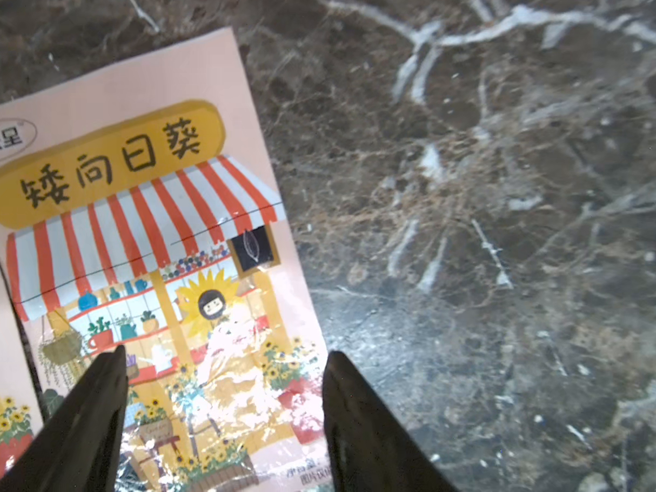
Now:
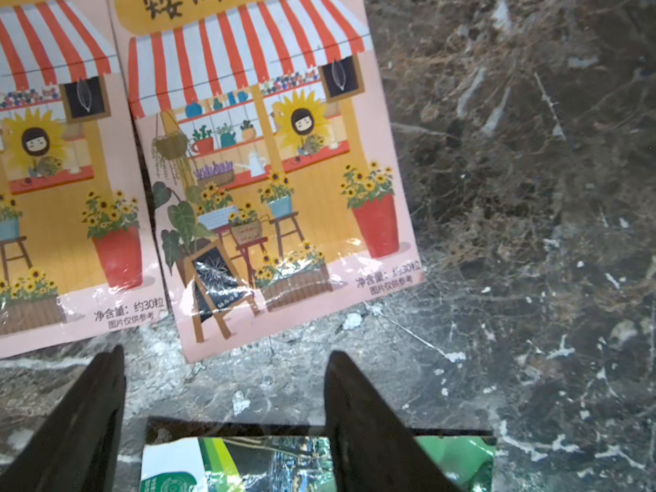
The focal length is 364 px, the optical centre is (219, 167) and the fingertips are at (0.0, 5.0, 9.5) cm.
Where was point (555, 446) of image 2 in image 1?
out of view
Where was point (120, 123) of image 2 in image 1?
[4, 325]
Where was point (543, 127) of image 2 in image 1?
[486, 277]
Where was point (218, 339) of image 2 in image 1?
out of view
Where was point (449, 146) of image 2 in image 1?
[382, 308]
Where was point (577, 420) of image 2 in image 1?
out of view
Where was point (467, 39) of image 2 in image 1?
[394, 192]
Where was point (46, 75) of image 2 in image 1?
out of view
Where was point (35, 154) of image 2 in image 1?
out of view
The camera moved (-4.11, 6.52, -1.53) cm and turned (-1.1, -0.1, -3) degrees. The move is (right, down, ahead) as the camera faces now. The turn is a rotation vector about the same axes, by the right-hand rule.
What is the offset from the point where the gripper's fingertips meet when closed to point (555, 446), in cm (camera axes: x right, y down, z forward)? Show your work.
Same point in image 1: out of view, so can't triangulate
Estimated depth: about 18.5 cm
Right of the camera: about 17.2 cm
Down from the camera: about 13.3 cm
From the fingertips = (right, down, depth) - fingertips = (17.2, 13.3, 18.5) - (0.0, 5.0, 9.5) = (17.2, 8.3, 9.0) cm
Between the fingers? no
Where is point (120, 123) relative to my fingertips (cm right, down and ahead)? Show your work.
Same point in image 1: (4, 325)
Lens distortion: small
With the camera's turn undone = (4, 325) rotated by (1.1, 0.1, 3) degrees = (-1, 305)
Disparity in y = 305 - 123 = 182 px
Pixels from centre = 305 - 167 = 138 px
Depth = (focal length * move down - pixels from centre * move ahead) / disparity = (364 * 6.52 - 138 * (-1.53)) / 182 = (2373.28 - (-211.14)) / 182 = 2584.42 / 182 = 14.2 cm
Right of the camera = (x - centre x) * depth / focal length = (120 - 219) * 14.2 / 364 = -3.9 cm
Down from the camera = (y - centre y) * depth / focal length = (123 - 167) * 14.2 / 364 = -1.7 cm
From the fingertips = (right, down, depth) - fingertips = (-3.9, -1.7, 14.2) - (0.0, 5.0, 9.5) = (-3.9, -6.7, 4.7) cm
Between the fingers? no
